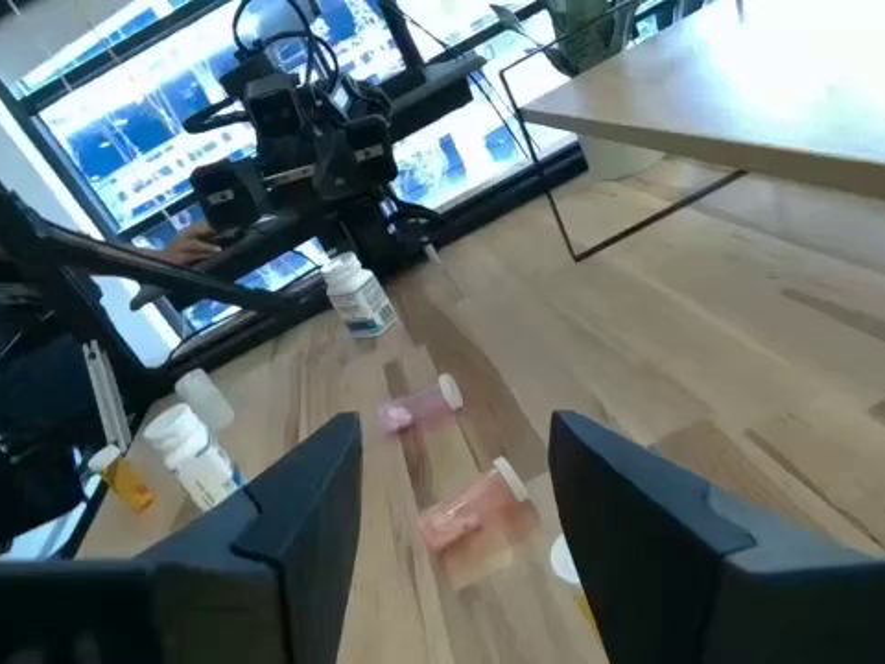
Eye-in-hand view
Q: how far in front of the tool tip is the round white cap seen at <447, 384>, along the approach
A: ~30.2 centimetres
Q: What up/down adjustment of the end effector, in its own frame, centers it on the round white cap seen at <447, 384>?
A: 13.3 centimetres down
